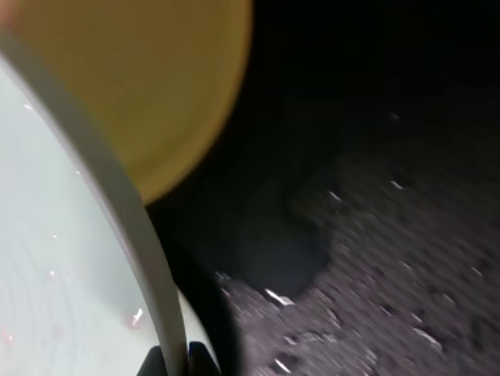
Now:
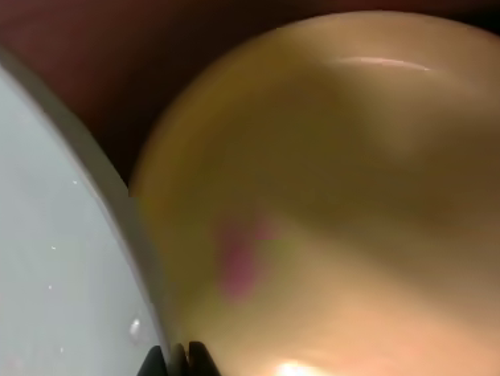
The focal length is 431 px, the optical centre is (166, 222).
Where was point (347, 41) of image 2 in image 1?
out of view
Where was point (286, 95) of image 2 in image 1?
out of view
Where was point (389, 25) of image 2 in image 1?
out of view
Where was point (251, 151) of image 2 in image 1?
out of view
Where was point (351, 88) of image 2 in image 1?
out of view
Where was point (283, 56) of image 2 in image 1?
out of view
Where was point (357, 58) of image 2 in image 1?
out of view
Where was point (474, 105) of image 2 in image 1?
out of view
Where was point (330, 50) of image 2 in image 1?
out of view
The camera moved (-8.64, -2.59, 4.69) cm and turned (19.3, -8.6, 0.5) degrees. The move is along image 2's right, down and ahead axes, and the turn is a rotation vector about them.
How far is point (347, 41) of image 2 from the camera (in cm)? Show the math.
In image 1: out of view, so can't triangulate
Estimated depth ≈ 17.5 cm
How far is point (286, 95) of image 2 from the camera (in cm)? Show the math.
In image 1: out of view, so can't triangulate
Estimated depth ≈ 19.6 cm
